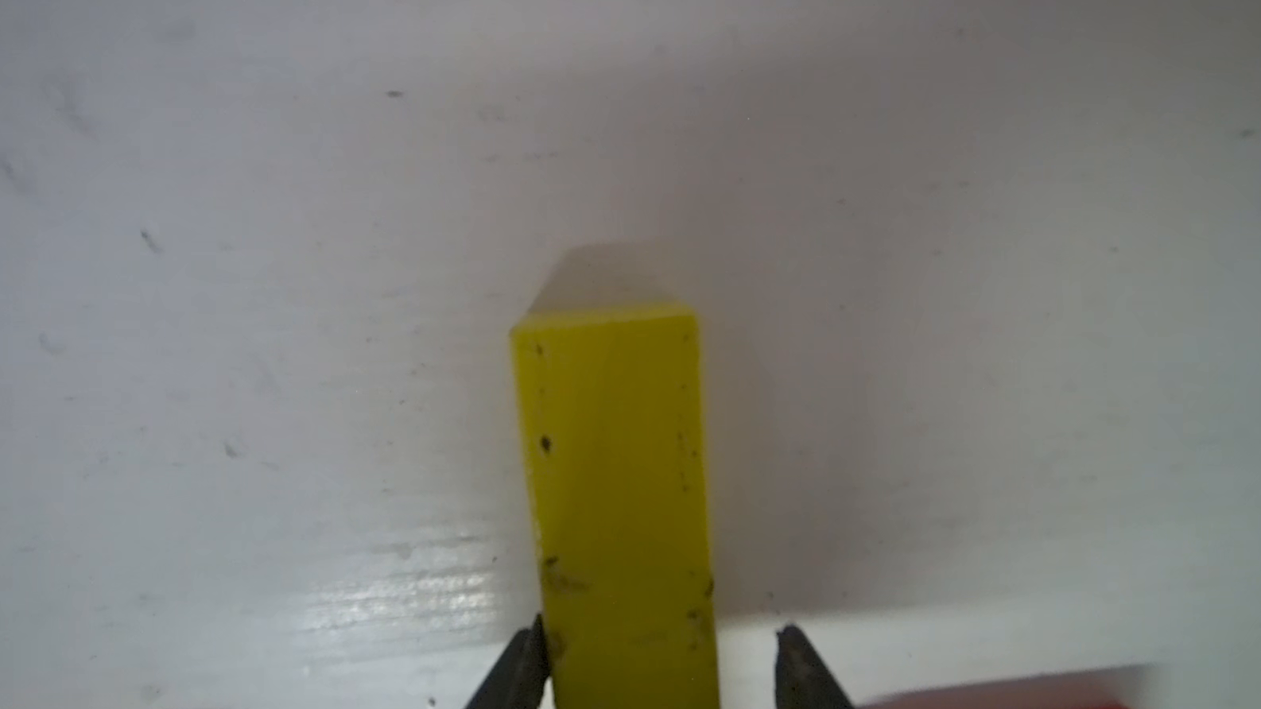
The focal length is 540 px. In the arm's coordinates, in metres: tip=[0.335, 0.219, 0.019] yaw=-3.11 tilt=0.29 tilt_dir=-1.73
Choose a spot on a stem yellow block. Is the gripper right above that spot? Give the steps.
Stem yellow block: pixel (622, 500)
Spot straight below the gripper: (648, 658)
Gap right in the picture: about -0.004 m
Gap up in the picture: about 0.030 m
Picture right, in the arm's axes = (cos(yaw), sin(yaw)) = (cos(-3.11), sin(-3.11)) = (-1.000, -0.032)
Picture up, in the arm's axes = (-sin(yaw), cos(yaw)) = (0.032, -1.000)
Move = gap right * picture right + gap up * picture up = -0.004 * (-1.000, -0.032) + 0.030 * (0.032, -1.000) = (0.005, -0.030) m
Target = tip + move = (0.335, 0.219) + (0.005, -0.030) = (0.340, 0.189) m
Distance to move = sqrt(0.005^2 + (-0.030)^2) = 0.030 m
Lined up (within 0.02 m)? 0.030 >= 0.02, so no
